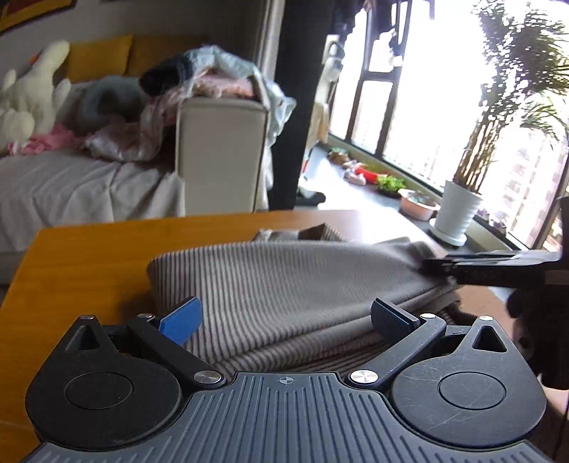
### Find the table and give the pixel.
(89, 256)

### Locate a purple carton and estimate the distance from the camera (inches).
no purple carton in this image

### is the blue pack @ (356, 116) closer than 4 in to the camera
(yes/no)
no blue pack in view

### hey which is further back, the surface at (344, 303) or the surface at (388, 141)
the surface at (388, 141)

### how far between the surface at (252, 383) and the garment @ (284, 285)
4.6 in

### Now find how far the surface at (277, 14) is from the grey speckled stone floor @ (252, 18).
no grey speckled stone floor visible

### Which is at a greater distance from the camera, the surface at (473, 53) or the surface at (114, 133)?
the surface at (473, 53)

